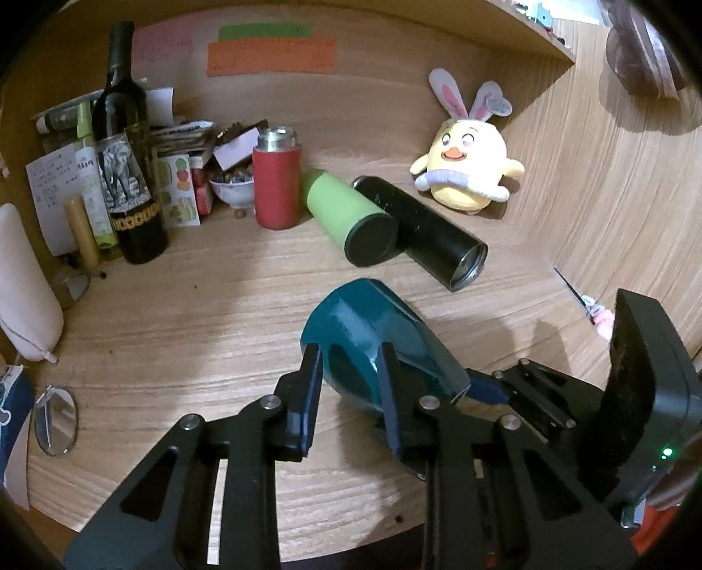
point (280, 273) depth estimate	28 cm
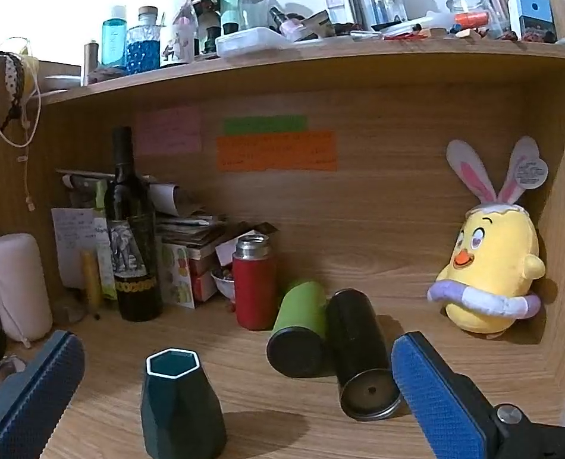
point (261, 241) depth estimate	50 cm
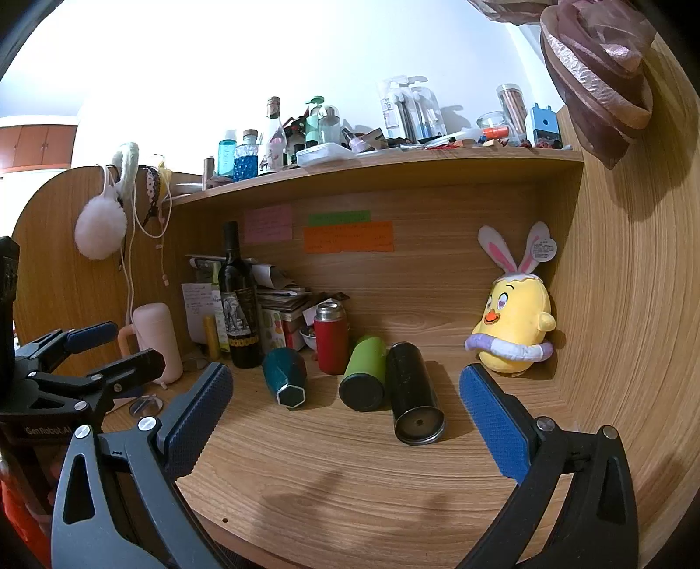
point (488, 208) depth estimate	48 cm
